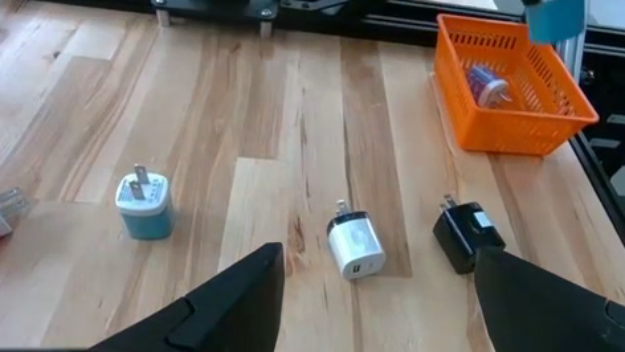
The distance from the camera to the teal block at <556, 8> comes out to 0.26m.
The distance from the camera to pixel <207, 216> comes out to 0.31m.
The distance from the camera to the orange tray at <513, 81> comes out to 0.46m.
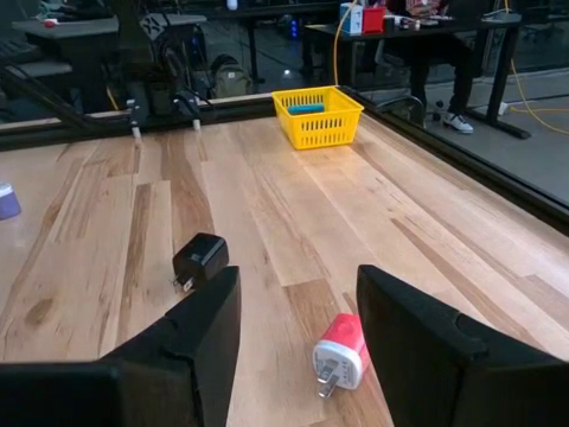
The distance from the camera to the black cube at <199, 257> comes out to 0.31m.
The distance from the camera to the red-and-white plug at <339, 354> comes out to 0.22m.
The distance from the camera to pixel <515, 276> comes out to 0.32m.
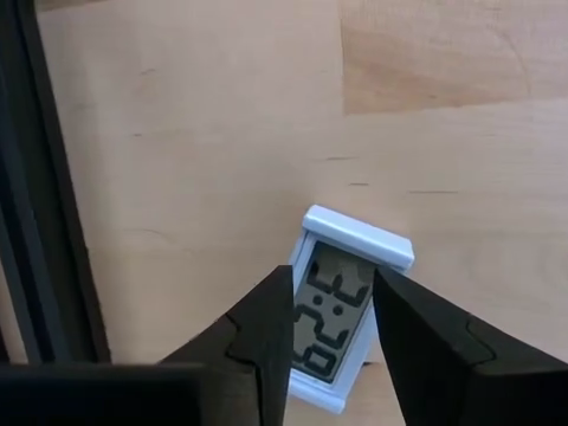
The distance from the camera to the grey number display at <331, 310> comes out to 0.12m.
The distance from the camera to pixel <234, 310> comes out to 0.07m.
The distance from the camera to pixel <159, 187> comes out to 0.14m.
